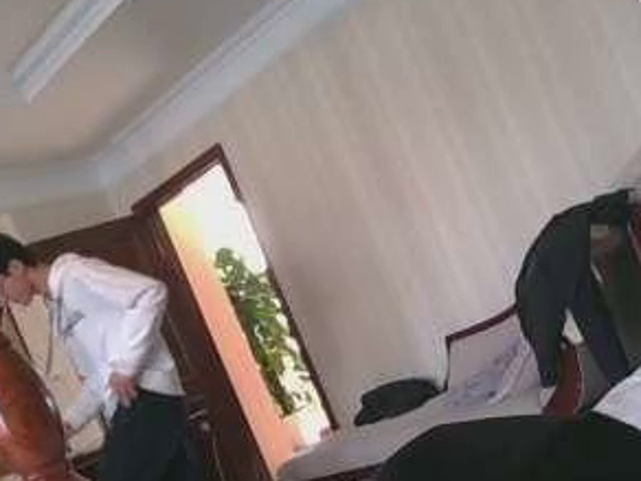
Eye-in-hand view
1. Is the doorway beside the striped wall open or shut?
Open
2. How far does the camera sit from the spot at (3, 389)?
about 2.9 feet
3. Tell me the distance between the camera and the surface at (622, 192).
about 10.1 feet
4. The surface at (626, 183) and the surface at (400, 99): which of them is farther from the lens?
the surface at (400, 99)
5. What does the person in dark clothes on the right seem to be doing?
Bending over, but the exact task is unclear
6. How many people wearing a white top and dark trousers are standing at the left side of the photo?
One
